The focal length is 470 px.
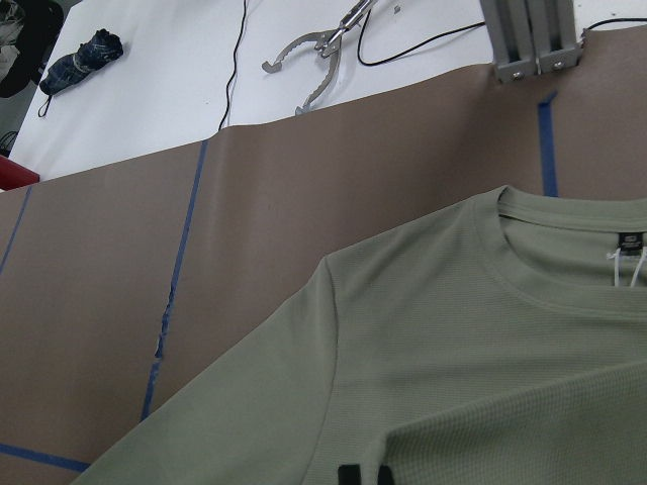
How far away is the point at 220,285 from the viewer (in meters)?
0.50

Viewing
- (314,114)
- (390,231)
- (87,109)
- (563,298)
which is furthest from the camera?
(87,109)

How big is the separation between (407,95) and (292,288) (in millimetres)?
227

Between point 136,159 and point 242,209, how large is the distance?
9.48 inches

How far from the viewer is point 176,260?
0.55m

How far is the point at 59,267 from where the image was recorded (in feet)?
2.18

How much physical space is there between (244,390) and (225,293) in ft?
0.35

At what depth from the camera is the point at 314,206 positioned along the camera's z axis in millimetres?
480

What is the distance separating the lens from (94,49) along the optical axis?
1.03 m

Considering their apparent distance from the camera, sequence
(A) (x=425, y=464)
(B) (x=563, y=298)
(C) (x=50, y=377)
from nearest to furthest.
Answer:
1. (A) (x=425, y=464)
2. (B) (x=563, y=298)
3. (C) (x=50, y=377)

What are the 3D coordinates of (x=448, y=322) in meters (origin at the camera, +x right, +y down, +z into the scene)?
(0.098, 0.065, 0.370)

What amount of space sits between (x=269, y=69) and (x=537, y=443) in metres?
0.69

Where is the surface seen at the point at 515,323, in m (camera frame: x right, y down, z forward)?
(0.141, 0.061, 0.346)

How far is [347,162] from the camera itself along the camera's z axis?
1.579 ft

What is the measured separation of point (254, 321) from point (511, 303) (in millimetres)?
240

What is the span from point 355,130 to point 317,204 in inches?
3.49

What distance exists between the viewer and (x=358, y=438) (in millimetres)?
369

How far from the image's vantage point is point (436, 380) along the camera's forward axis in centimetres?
35.8

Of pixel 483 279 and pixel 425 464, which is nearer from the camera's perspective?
pixel 425 464

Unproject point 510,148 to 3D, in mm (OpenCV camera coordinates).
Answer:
(159, -80, 400)

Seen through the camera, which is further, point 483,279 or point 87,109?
point 87,109

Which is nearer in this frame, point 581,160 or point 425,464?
point 425,464

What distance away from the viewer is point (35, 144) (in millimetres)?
1083
